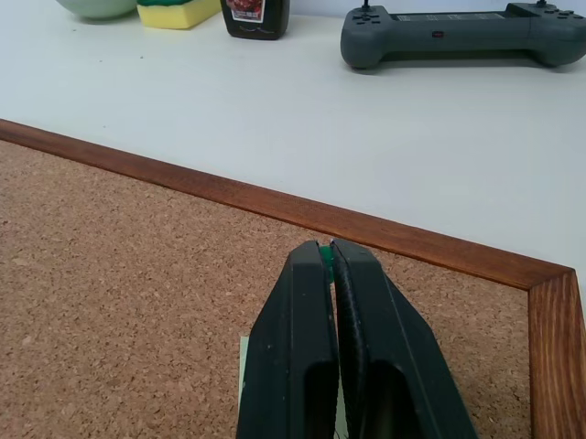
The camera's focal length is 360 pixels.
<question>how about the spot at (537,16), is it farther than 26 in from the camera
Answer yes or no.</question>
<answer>no</answer>
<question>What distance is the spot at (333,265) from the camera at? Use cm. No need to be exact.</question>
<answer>9</answer>
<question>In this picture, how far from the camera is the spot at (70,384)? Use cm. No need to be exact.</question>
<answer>13</answer>
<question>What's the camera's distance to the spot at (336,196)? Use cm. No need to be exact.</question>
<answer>21</answer>
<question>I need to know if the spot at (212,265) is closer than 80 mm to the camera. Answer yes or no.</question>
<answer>no</answer>
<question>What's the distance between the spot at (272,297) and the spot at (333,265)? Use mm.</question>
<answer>19</answer>
